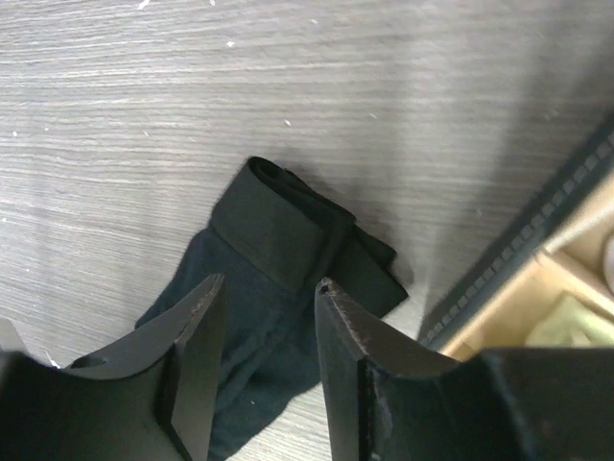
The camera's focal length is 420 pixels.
* **the dark cloth at (282, 239) distance along gripper axis (cm):** 4
